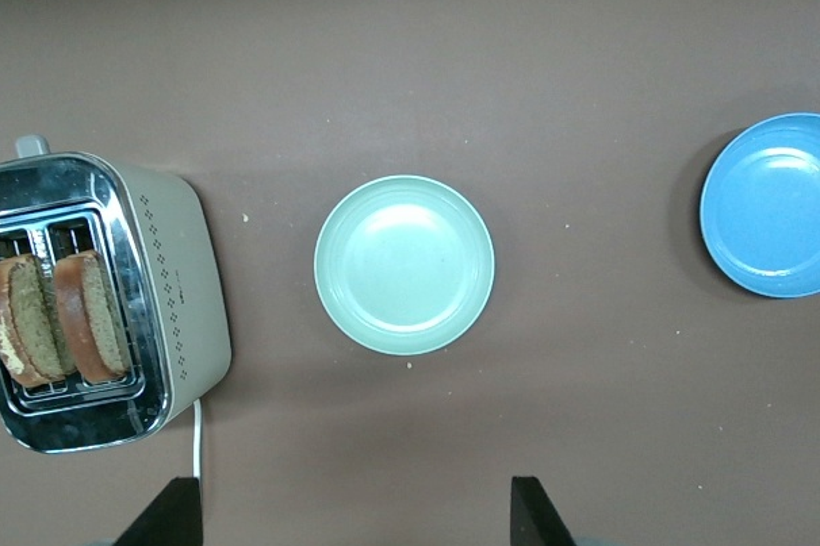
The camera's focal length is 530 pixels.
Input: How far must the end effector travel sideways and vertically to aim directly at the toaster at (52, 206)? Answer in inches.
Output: 10.3 inches to the left / 4.2 inches up
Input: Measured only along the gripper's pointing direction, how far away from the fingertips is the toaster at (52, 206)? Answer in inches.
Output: around 10.3 inches
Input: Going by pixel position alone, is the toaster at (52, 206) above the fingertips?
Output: yes
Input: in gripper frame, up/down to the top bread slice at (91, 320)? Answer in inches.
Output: 0.7 inches up
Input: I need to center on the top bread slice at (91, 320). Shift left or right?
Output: left
